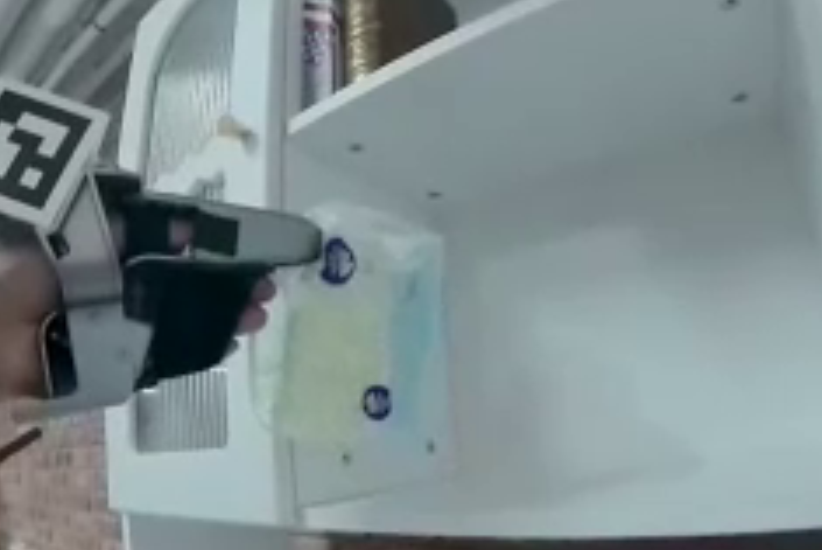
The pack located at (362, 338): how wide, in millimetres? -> roughly 110mm
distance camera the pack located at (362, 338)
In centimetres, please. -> Around 32.3cm.
